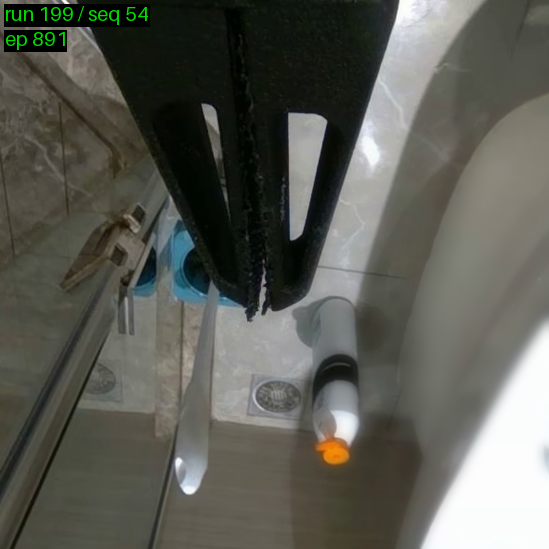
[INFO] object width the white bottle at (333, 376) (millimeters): 62
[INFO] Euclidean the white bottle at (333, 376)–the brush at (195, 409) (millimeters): 308
